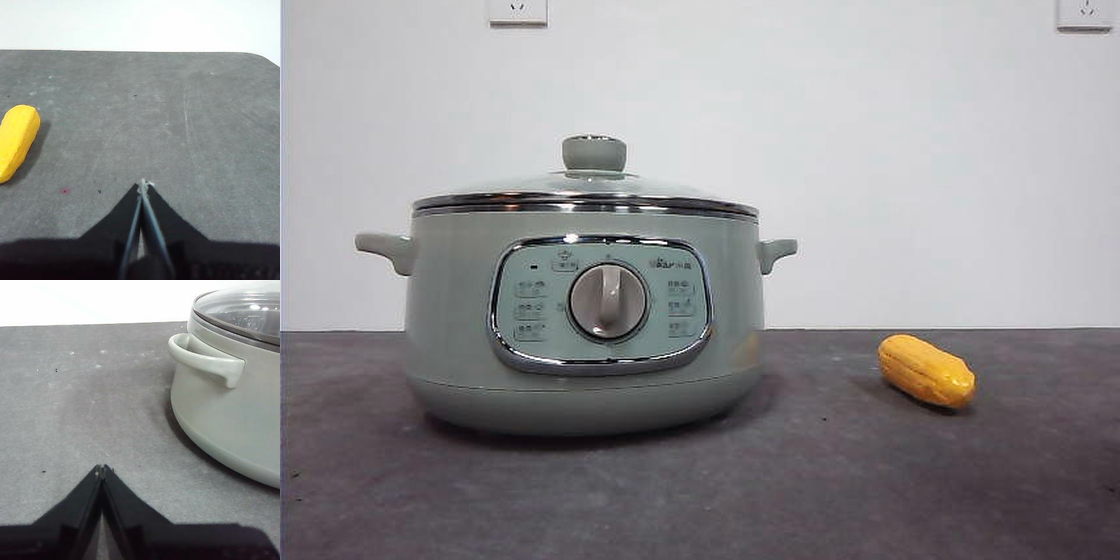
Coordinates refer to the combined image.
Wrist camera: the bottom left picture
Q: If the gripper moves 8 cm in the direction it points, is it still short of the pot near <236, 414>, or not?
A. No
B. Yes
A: B
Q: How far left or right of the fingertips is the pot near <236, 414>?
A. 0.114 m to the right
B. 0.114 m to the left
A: A
